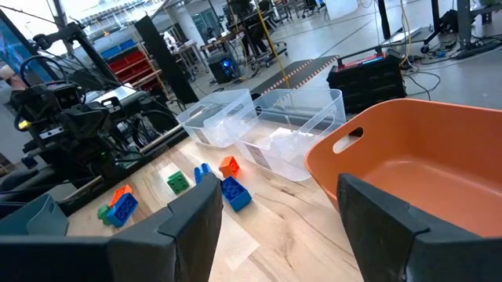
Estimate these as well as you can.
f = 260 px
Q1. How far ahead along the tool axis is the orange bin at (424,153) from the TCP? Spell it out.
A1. eighteen centimetres

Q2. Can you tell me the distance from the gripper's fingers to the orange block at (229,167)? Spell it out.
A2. thirty-four centimetres

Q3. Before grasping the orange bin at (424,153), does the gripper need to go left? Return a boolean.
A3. false

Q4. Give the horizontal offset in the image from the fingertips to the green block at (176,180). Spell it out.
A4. left sixteen centimetres

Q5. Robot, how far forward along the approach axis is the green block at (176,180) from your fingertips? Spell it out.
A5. thirty-four centimetres

